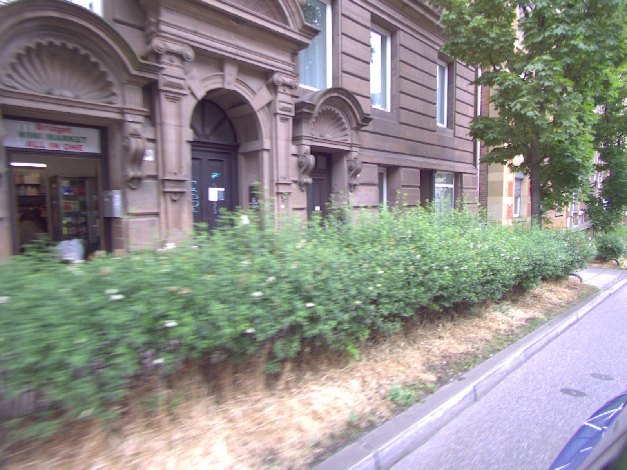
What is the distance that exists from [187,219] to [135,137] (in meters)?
1.27

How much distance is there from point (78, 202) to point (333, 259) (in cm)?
496

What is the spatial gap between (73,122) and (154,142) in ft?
3.22

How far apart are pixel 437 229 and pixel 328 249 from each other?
185cm

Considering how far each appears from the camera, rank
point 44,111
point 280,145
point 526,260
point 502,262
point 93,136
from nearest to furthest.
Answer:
point 44,111
point 93,136
point 502,262
point 526,260
point 280,145

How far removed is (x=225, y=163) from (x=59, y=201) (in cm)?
269

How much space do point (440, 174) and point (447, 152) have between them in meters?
1.11

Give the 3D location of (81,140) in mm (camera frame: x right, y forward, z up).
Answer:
(-2971, 4766, 1164)

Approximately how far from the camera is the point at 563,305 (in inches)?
283

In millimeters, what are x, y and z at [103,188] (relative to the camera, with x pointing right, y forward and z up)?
(-2802, 4988, 597)

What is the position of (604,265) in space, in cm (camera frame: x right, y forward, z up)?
(1105, 1574, -112)

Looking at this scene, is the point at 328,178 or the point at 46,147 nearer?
the point at 46,147

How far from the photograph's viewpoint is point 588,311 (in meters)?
7.58

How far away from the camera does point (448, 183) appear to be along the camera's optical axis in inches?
490

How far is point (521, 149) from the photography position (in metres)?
8.40

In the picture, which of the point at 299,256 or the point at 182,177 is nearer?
the point at 299,256

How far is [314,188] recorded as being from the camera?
29.3 ft

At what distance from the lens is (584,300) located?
7.95 metres

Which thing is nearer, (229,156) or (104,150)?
(104,150)

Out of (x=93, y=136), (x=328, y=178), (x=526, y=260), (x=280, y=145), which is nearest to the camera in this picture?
(x=93, y=136)

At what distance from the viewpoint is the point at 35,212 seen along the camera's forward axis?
6.62 meters

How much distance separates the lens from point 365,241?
3809 millimetres

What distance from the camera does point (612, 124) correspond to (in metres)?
16.9
